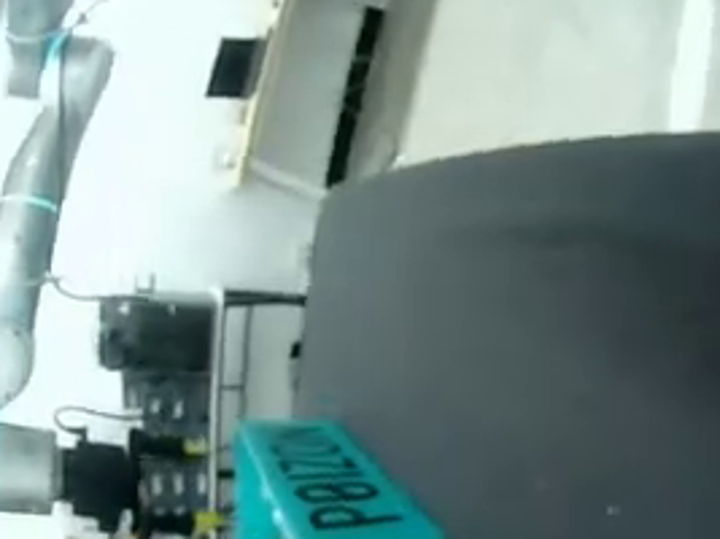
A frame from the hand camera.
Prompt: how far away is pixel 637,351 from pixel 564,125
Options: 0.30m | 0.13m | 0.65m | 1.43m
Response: 1.43m

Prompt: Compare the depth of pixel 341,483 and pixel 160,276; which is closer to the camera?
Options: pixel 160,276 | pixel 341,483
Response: pixel 341,483

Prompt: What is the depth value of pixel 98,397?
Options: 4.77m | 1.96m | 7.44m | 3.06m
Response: 3.06m

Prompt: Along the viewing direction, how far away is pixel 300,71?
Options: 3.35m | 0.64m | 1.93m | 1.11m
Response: 3.35m

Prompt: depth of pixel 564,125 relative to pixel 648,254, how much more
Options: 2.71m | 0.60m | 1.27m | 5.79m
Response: 1.27m

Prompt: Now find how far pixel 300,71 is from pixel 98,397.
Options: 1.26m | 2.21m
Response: 2.21m

